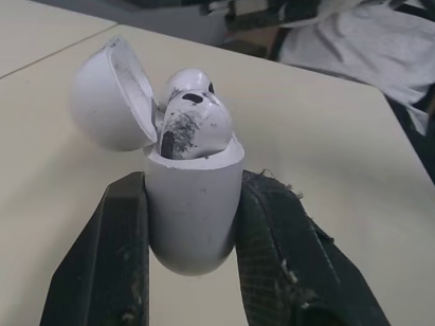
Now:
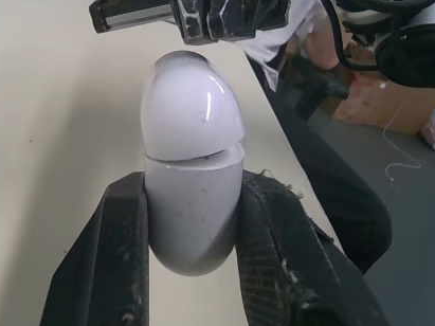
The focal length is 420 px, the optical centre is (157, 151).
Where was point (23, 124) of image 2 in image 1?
hidden
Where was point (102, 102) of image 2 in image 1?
hidden
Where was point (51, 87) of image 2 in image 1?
hidden
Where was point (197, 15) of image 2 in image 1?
moved
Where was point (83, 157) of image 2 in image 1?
hidden
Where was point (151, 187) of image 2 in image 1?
on the gripper
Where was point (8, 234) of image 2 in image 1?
hidden
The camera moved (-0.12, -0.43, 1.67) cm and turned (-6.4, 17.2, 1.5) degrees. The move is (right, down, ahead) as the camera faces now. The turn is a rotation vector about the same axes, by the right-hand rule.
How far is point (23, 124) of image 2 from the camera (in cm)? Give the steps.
Same point in image 1: hidden, so can't triangulate
Depth by eye ≈ 28.1 cm
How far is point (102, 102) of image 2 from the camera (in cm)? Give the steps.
Same point in image 1: hidden, so can't triangulate
Depth by eye ≈ 34.0 cm
